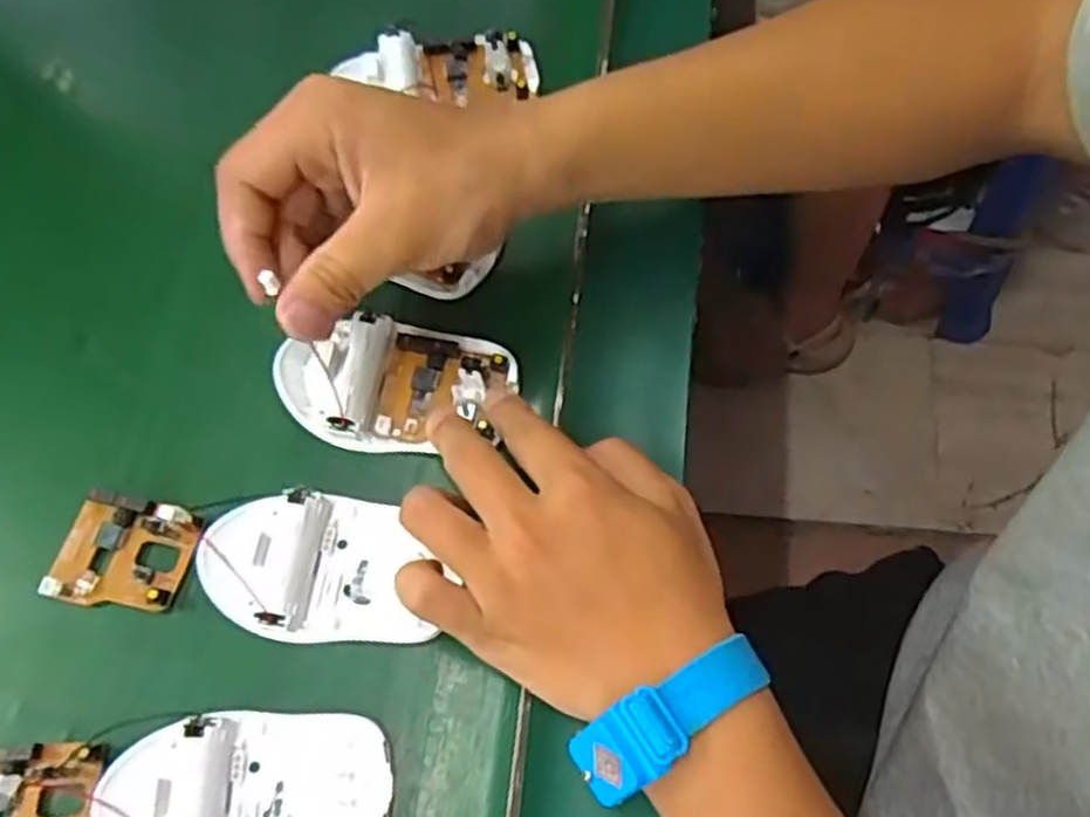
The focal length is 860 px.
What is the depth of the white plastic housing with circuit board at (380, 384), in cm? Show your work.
Edges: (272, 364), (485, 418)
True span ≈ 9.2 cm
Span in pixels = sqrt((485 - 272)^2 + (418 - 364)^2) = 220 px
Depth = focal length * true span / span in pixels = 860 * 9.2 / 220 = 36.0 cm
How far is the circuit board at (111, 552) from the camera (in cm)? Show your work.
Edges: (39, 593), (201, 523)
True span ≈ 6.9 cm
Span in pixels = sqrt((201 - 39)^2 + (593 - 523)^2) = 176 px
Depth = focal length * true span / span in pixels = 860 * 6.9 / 176 = 33.7 cm
